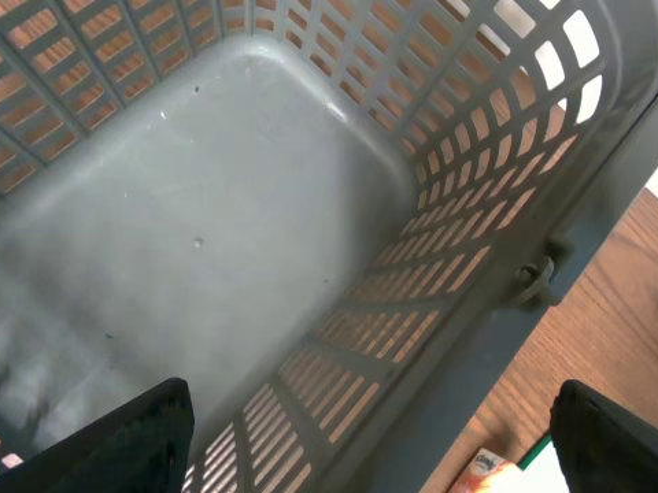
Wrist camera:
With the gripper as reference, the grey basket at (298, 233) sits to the left.
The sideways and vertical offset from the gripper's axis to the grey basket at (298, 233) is 6.1 cm to the left and 8.5 cm down.
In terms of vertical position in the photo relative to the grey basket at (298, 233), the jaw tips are further down.
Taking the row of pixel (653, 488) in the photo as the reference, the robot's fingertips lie above it.
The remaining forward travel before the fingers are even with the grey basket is 27.7 cm.
